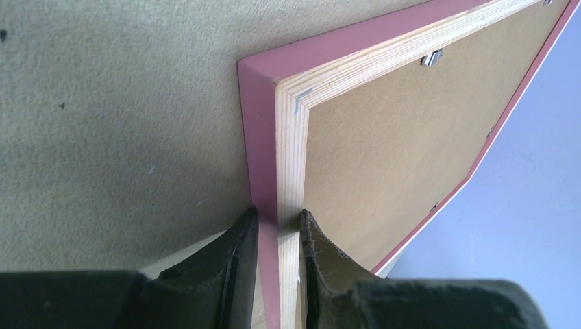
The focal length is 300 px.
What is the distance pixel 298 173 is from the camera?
4.73 inches

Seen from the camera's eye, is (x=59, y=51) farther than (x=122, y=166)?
No

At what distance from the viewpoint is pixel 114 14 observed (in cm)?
6.7

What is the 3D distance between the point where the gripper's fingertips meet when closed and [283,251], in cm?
1.8

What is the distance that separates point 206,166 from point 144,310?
75 mm

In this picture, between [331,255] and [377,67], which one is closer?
[331,255]

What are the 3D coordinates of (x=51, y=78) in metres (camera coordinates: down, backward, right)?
(-0.020, -0.066, -0.055)

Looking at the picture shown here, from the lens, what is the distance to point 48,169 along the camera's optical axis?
2.96 inches

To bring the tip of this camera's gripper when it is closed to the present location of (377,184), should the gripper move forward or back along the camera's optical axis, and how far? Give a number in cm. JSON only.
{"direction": "forward", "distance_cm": 7.3}

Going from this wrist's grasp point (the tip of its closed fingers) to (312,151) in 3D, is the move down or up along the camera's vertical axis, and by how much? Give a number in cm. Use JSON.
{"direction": "up", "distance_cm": 3.2}

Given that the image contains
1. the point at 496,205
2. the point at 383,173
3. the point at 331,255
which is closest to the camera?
the point at 331,255

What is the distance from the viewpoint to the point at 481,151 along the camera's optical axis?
45.8 cm

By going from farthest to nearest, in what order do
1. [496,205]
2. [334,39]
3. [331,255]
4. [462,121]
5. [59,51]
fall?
[496,205], [462,121], [334,39], [331,255], [59,51]

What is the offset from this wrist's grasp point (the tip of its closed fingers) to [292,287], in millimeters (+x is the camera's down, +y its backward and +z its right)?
(48, -27, 6)

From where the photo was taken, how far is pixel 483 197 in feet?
1.831

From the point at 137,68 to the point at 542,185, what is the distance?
627 millimetres

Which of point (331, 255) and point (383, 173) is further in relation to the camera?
point (383, 173)

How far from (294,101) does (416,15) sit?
85 mm

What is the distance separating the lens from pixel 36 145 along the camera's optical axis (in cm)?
7.1

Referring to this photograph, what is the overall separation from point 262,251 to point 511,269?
588mm

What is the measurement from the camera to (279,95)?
0.091 meters

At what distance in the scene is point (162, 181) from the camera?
0.332 ft

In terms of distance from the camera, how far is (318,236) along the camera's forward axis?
104 mm

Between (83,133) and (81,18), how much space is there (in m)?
0.028

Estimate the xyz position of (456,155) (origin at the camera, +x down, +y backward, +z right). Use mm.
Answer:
(-14, -354, 196)

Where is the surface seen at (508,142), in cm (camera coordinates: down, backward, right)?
(-4.3, -51.9, 38.1)
